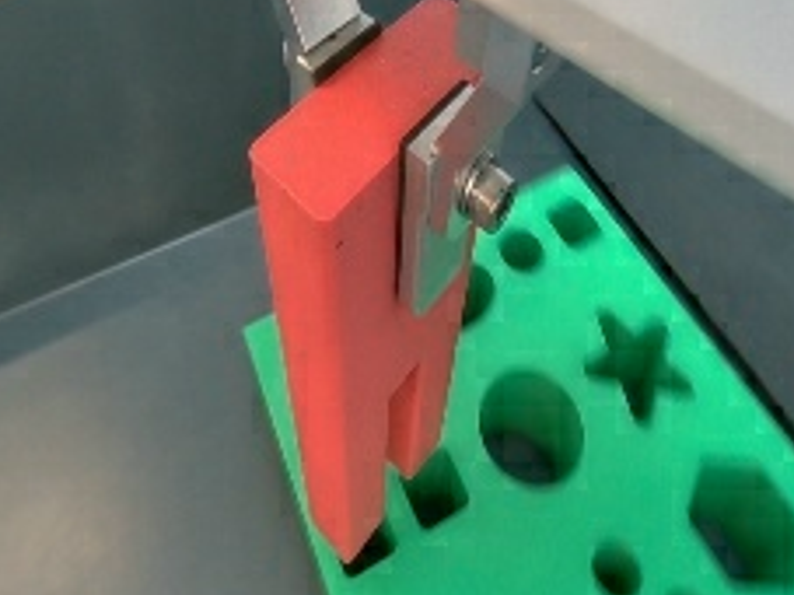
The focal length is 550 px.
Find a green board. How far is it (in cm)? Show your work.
Location: (599, 568)
Endpoints: (323, 575), (778, 424)
Span in the image = √((778 - 323)² + (575 - 424)²) = 479 px
Actual span ≈ 23.4 cm
Distance = focal length · actual span / span in the image = 550 · 23.4 / 479 = 26.9 cm
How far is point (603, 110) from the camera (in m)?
0.41
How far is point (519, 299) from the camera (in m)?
0.31
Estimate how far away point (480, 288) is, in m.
0.33
